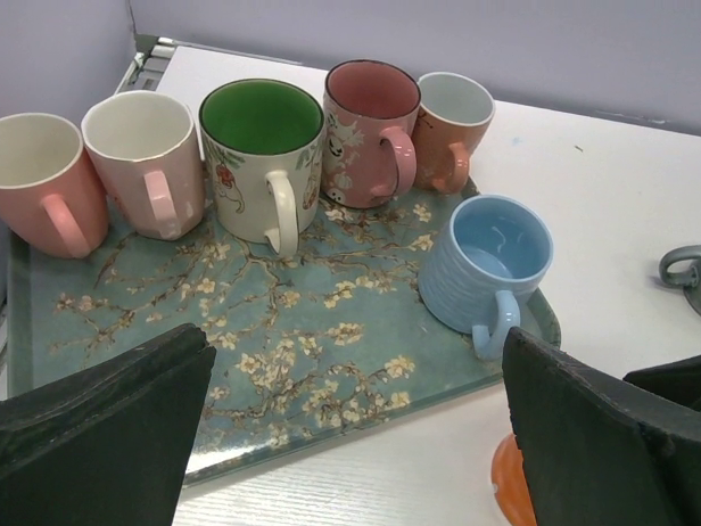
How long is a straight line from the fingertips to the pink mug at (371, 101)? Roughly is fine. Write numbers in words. Thirty-six centimetres
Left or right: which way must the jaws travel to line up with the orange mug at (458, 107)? Right
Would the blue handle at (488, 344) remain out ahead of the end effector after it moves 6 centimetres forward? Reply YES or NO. YES
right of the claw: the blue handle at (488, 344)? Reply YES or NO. YES
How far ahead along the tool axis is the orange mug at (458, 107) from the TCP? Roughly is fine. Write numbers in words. Thirty-six centimetres
